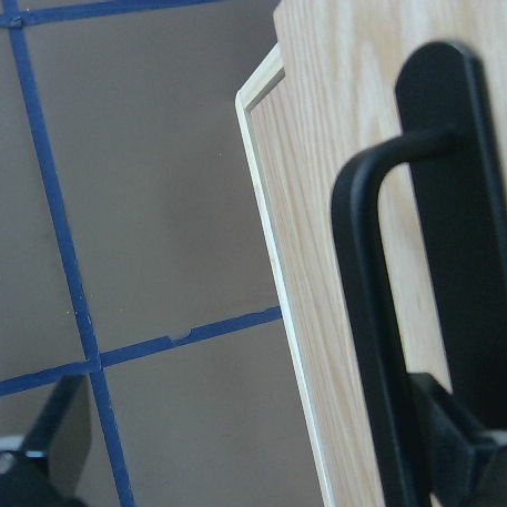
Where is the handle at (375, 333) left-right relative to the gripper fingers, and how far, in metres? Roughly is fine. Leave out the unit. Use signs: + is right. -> 0.03
